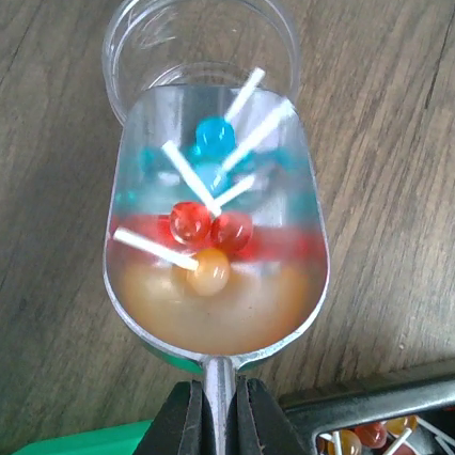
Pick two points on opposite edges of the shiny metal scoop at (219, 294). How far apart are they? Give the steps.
Real span ≈ 5.4 cm
Endpoints: (109, 294), (325, 294)
Span in the image = 325 - 109 = 216 px
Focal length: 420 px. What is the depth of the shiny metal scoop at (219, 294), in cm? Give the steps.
Depth = focal length · real span / span in the image = 420 · 5.4 / 216 = 10.5 cm
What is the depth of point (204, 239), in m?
0.117
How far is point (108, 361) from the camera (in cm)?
21.0
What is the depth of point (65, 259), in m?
0.218
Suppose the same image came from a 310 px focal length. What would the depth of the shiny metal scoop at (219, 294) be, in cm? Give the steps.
Depth = focal length · real span / span in the image = 310 · 5.4 / 216 = 7.8 cm
